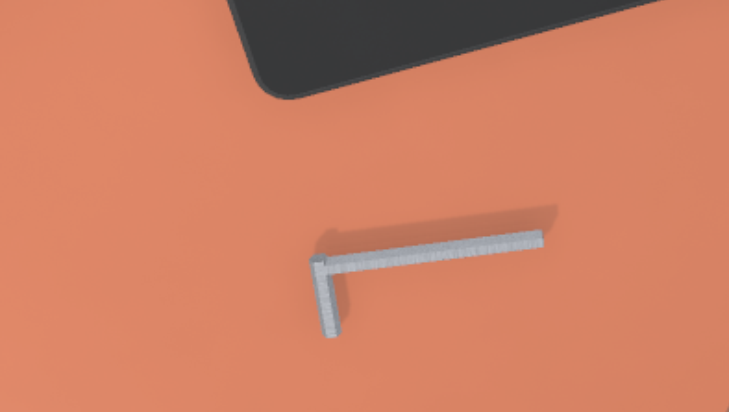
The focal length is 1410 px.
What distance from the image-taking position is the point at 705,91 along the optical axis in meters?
0.392

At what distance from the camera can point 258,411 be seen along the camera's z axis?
439 mm

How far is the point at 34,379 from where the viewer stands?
0.434m

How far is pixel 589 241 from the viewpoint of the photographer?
41.3 centimetres

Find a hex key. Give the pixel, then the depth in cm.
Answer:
(402, 257), 41.0 cm

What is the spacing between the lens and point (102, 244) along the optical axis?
0.413m
